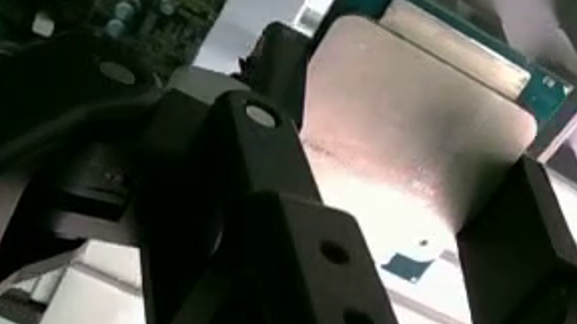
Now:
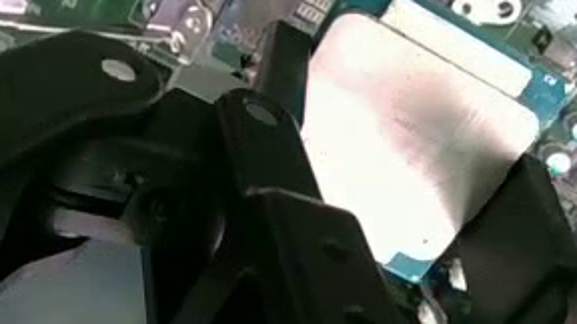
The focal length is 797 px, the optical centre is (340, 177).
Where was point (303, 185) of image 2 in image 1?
on the gripper
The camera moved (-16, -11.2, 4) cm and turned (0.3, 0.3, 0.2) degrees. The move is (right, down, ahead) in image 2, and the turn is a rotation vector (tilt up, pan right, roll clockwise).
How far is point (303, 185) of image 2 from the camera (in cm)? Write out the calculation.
In image 1: it moves with the camera, so can't triangulate
Depth by eye ≈ 10.2 cm
